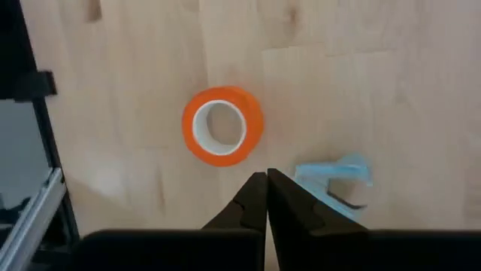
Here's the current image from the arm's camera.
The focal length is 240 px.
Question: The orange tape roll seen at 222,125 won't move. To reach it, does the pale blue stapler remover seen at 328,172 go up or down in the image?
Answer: Up.

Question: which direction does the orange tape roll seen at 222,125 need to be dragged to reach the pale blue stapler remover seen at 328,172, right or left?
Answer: Right.

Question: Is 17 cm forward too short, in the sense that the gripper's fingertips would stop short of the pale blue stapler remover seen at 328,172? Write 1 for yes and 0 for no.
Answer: 0

